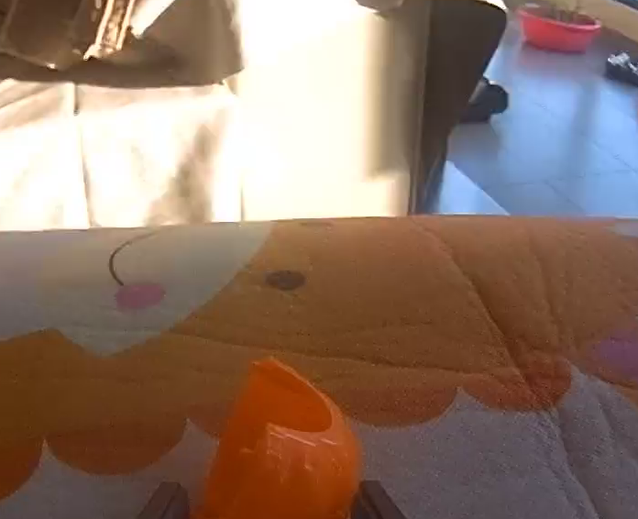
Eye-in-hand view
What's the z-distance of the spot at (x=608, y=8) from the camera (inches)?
101.9 in.
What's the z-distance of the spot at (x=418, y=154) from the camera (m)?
0.827 m.
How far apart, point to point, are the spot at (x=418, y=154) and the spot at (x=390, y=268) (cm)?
59.0 cm.
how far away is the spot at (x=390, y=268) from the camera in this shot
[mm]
260 mm.
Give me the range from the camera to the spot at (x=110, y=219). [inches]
27.0 in.
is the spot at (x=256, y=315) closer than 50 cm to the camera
Yes.
